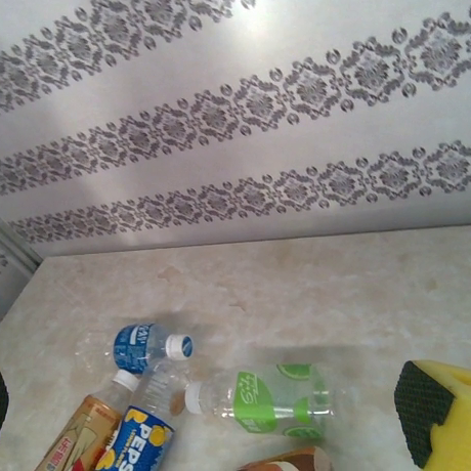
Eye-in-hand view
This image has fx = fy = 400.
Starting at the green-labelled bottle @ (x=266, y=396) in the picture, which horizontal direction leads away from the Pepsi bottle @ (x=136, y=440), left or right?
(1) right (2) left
1
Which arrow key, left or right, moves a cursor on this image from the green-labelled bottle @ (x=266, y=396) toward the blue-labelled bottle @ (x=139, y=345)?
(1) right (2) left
2
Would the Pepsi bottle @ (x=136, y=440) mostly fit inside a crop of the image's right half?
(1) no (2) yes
1
